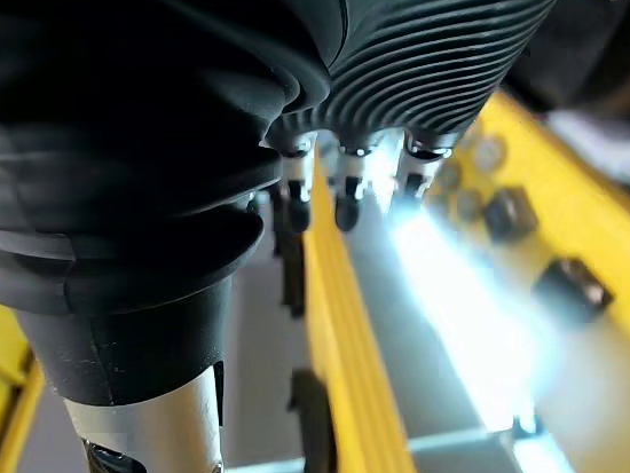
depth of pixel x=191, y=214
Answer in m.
0.060 metres or so.
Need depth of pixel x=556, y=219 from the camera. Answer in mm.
Somewhere near 655 millimetres.
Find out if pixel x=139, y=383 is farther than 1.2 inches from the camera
yes
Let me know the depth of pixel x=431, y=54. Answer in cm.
Roughly 8.2 centimetres from the viewpoint.
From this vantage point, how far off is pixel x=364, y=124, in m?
I'd say 0.101 metres.
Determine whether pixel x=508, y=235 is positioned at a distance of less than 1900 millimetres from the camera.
yes
